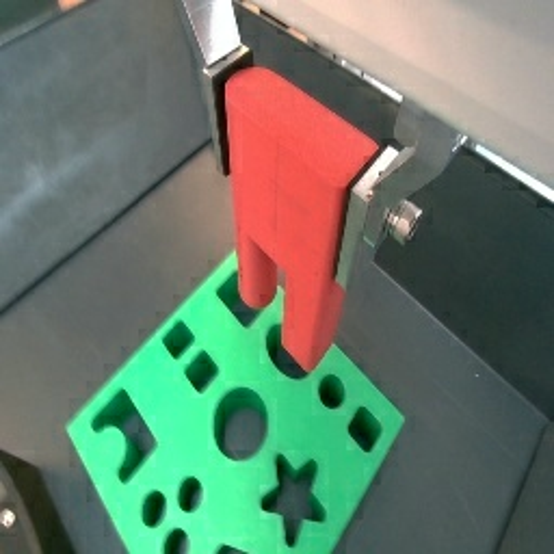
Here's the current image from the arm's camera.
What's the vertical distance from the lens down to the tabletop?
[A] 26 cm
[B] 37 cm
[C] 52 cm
B
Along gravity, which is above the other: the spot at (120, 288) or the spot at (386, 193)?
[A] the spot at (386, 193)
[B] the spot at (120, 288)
A
